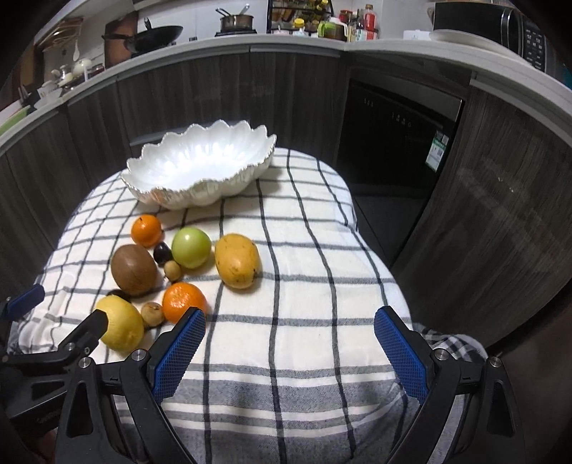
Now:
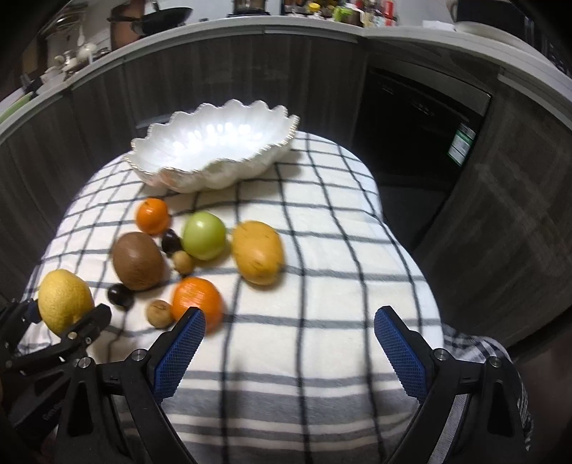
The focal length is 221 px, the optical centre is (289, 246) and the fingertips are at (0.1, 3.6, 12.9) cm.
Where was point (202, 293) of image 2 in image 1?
[189, 295]
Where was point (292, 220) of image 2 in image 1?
[270, 232]
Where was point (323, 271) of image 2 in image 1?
[295, 276]
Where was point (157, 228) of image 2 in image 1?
[151, 241]
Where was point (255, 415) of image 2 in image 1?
[232, 402]
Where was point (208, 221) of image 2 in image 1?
[194, 234]
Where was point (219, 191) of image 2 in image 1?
[205, 208]
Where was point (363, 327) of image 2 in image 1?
[332, 325]
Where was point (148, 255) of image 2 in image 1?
[143, 264]
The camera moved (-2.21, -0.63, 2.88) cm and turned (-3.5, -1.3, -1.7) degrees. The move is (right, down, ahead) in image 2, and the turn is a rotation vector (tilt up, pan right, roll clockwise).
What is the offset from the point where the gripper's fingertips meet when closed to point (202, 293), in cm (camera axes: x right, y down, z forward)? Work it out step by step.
Match in image 1: (189, 295)
Lens distortion: small
With the camera's turn undone = (189, 295) rotated by (3.5, 1.3, 1.7) degrees = (195, 278)
Disparity in y = 278 − 293 = -15 px
Pixels from centre = 278 − 246 = 32 px
Depth = (focal length × move down − pixels from centre × move ahead) / disparity = (221 × (-0.63) − 32 × 2.88) / (-15) = (-139.23 − 92.16) / (-15) = -231.39 / (-15) = 15.4 cm
Right of the camera ≈ -6.5 cm
Down from the camera ≈ 3.6 cm
From the fingertips = (right, down, depth) − fingertips = (-6.5, 3.6, 15.4) − (0.1, 3.6, 12.9) = (-6.6, 0.0, 2.5) cm
If I closed now, would that point be between the fingertips? no
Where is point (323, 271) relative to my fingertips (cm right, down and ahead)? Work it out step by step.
Match in image 1: (295, 276)
Lens distortion: small
With the camera's turn undone = (295, 276) rotated by (3.5, 1.3, 1.7) degrees = (299, 263)
Disparity in x = 299 − 323 = -24 px
Pixels from centre = 299 − 289 = 10 px
Depth = (focal length × move right − pixels from centre × move ahead) / disparity = (221 × (-2.21) − 10 × 2.88) / (-24) = (-488.41 − 28.8) / (-24) = -517.21 / (-24) = 21.6 cm
Right of the camera = (x − centre x) × depth / focal length = (323 − 289) × 21.6 / 221 = 3.3 cm
Down from the camera = (y − centre y) × depth / focal length = (271 − 246) × 21.6 / 221 = 2.4 cm
From the fingertips = (right, down, depth) − fingertips = (3.3, 2.4, 21.6) − (0.1, 3.6, 12.9) = (3.2, -1.2, 8.7) cm
If I closed now, would that point be between the fingertips? no
